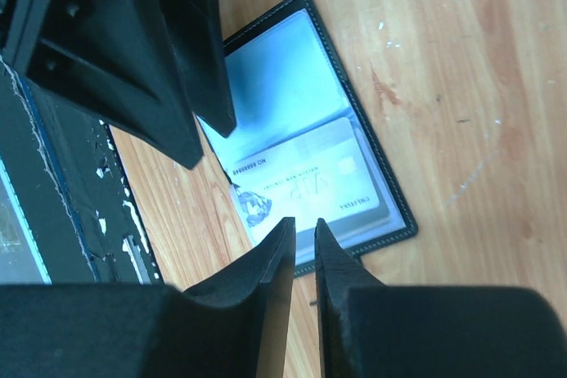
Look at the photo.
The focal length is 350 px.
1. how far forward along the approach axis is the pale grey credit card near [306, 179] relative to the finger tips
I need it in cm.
Around 5.4 centimeters
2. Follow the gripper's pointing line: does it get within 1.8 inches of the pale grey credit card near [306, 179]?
Yes
